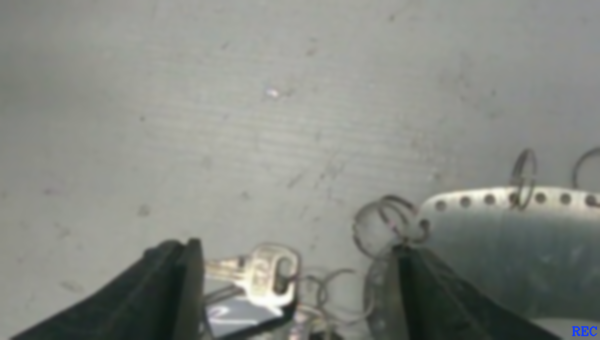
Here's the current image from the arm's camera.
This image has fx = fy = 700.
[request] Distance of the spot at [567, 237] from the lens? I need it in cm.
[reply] 27.0 cm
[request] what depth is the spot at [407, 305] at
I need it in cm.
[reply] 12.5 cm
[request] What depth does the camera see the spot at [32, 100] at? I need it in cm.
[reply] 30.7 cm
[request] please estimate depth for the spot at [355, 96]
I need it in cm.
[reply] 28.7 cm
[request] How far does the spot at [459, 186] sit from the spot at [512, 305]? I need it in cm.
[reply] 5.1 cm
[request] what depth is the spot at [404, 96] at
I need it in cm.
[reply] 28.5 cm
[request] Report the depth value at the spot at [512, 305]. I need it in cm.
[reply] 27.1 cm
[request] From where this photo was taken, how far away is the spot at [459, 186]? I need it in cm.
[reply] 27.8 cm
